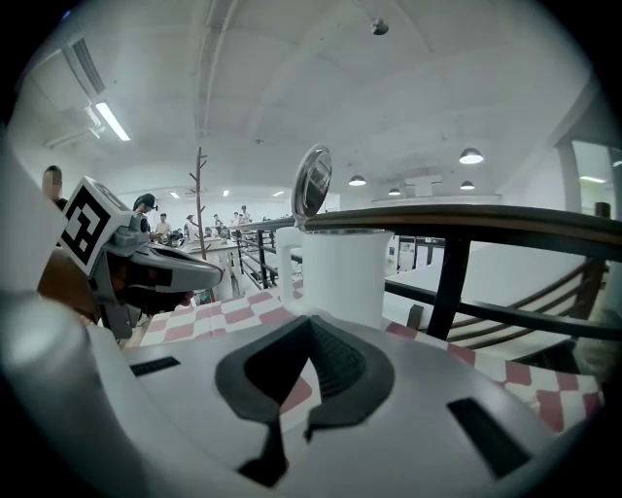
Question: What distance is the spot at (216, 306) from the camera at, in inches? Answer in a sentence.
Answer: The camera sees the spot at (216, 306) at a depth of 16.3 inches.

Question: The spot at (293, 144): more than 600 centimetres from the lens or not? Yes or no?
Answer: no

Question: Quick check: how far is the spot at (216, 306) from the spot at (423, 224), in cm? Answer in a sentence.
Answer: A string stretched from the spot at (216, 306) to the spot at (423, 224) would measure 64.6 centimetres.

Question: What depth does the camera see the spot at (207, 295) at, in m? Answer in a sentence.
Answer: The spot at (207, 295) is at a depth of 1.688 metres.

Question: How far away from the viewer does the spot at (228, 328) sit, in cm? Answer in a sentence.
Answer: The distance from the camera to the spot at (228, 328) is 31.6 centimetres.

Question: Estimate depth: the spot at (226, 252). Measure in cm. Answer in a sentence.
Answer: The distance between the lens and the spot at (226, 252) is 173.5 centimetres.

